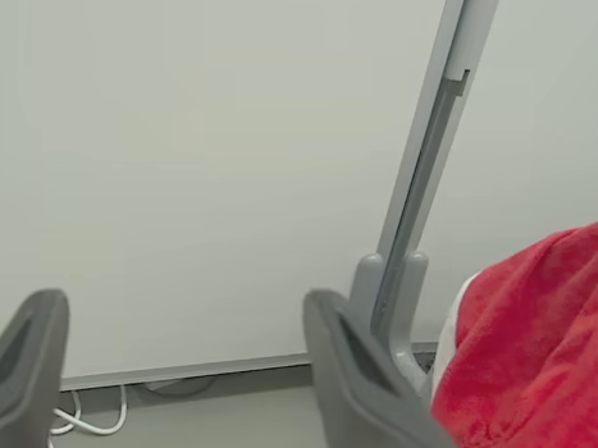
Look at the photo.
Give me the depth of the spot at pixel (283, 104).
75.7 cm.
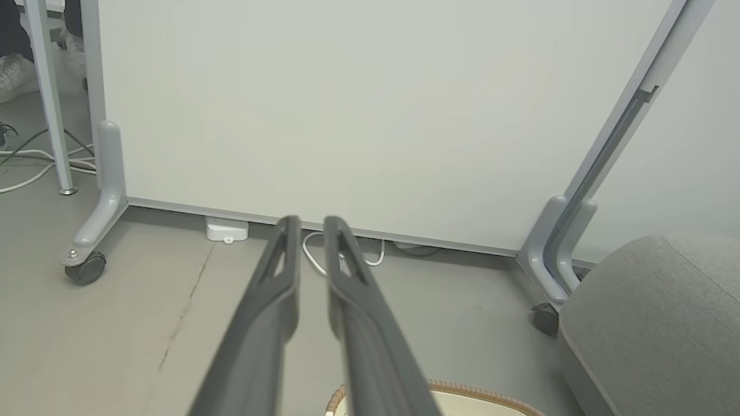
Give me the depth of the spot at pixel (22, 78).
118.3 cm.
